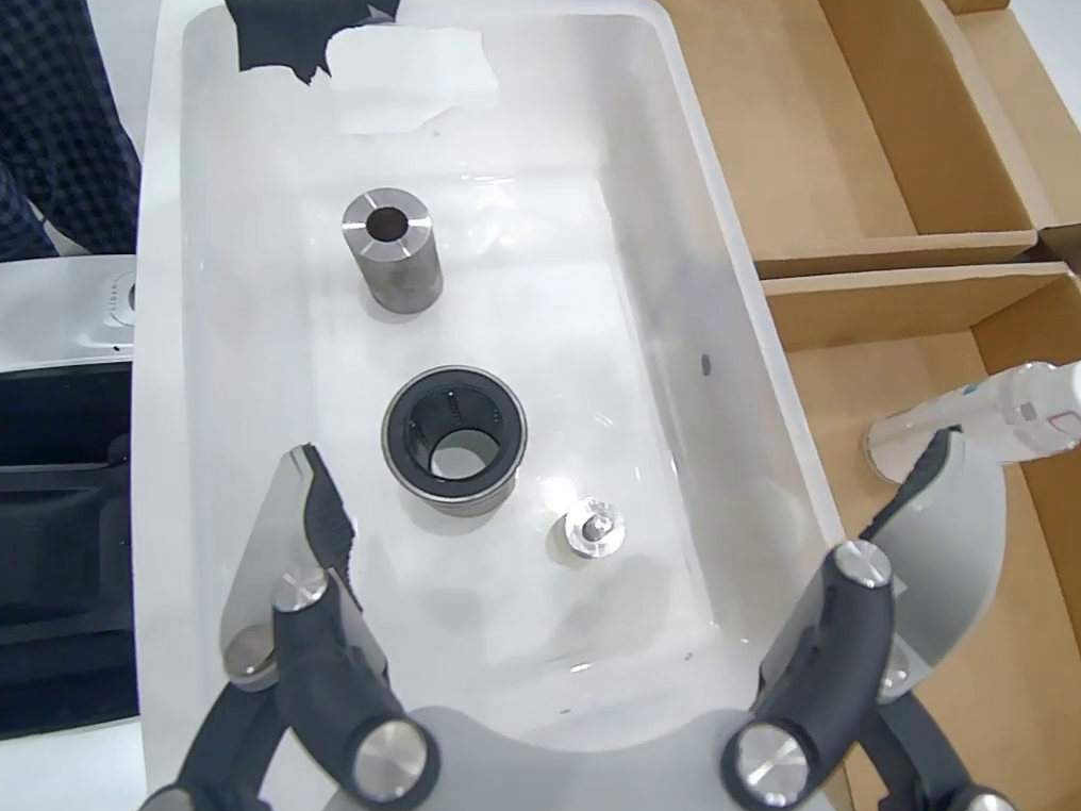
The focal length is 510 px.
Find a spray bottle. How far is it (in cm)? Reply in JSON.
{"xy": [1046, 391], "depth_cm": 18.7}
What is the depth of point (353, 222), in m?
0.22
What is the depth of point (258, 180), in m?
0.24
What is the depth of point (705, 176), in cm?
20.1
